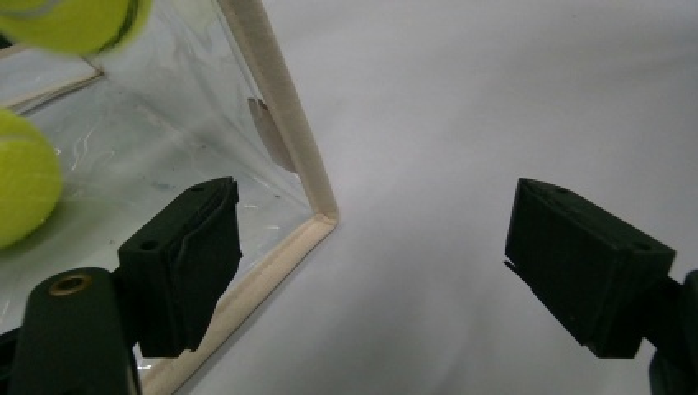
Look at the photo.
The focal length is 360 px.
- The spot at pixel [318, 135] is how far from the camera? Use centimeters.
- The depth is 20.1cm.
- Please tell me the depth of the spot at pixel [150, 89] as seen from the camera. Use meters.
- I'd say 0.253m.
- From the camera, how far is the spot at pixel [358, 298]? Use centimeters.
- Depth: 13.4cm.
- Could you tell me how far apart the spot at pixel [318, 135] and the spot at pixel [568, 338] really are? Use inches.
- About 5.8in.
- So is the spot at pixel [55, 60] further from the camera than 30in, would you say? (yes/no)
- No.
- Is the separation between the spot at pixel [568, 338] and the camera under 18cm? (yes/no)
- Yes.
